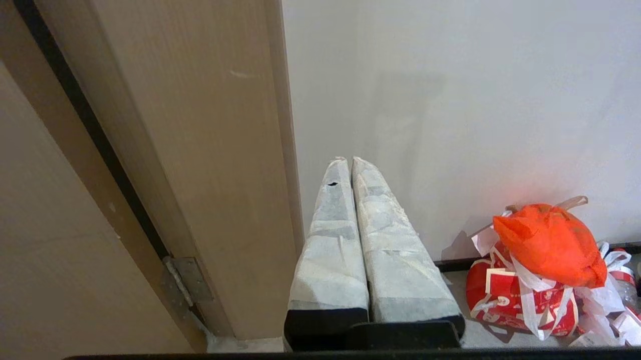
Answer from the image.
Can you tell how far the red-and-white paper bag near <501, 300> is from the camera (centimetres)?
72.9 cm
How far away does the point at <462, 182> sit from the point where this was shot (centimetres)?
75.8 cm
Which is farther from the spot the photo was taken from, the point at <111, 211> or the point at <154, 66>?
the point at <111, 211>
The point at <394, 37> or the point at <489, 148>, which one's closer?
the point at <394, 37>
